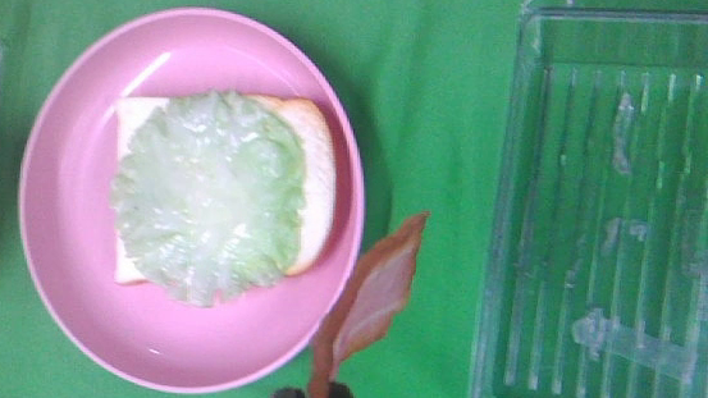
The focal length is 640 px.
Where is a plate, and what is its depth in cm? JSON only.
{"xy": [55, 201], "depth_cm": 39.0}
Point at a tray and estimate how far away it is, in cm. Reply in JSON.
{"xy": [606, 227], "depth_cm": 31.4}
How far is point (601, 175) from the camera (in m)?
0.315
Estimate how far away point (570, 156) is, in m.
0.320
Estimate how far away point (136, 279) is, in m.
0.363
